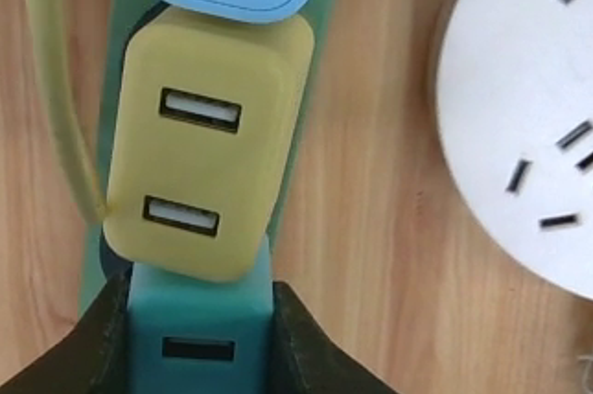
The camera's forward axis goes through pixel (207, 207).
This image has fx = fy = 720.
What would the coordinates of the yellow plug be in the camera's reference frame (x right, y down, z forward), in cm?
(0.1, -1.8, 10.8)
